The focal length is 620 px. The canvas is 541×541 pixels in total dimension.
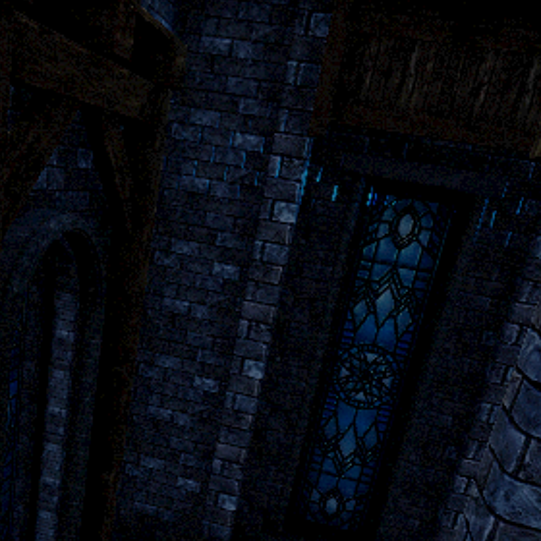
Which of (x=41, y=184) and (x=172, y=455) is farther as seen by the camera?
(x=172, y=455)

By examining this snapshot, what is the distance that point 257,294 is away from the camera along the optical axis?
301 inches

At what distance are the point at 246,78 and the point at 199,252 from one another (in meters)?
2.00

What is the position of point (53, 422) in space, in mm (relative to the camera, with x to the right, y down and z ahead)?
(-2157, 1495, 5747)

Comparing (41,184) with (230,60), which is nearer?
(41,184)

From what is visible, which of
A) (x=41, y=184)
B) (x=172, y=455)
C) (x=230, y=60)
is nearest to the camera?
(x=41, y=184)

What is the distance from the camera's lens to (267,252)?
24.9 feet

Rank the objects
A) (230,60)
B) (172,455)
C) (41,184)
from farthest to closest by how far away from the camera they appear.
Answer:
(172,455), (230,60), (41,184)

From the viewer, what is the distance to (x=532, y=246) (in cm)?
728

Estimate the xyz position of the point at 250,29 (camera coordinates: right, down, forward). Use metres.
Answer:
(-0.29, -2.56, 7.40)

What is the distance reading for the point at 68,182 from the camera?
5.20 metres

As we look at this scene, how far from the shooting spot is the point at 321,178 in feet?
25.2

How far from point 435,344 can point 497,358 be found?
68 cm

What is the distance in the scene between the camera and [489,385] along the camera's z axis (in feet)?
24.4

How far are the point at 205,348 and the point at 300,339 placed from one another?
1.21 metres

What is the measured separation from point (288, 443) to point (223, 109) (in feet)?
13.9

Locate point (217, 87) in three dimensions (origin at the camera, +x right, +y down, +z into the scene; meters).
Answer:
(-0.66, -2.01, 7.51)

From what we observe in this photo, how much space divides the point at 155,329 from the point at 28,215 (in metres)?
3.62

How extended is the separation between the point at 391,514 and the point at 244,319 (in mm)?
3236

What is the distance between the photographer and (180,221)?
25.4 ft

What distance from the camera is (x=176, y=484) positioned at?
815cm

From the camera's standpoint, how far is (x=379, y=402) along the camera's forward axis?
8.14 metres

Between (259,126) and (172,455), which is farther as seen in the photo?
(172,455)
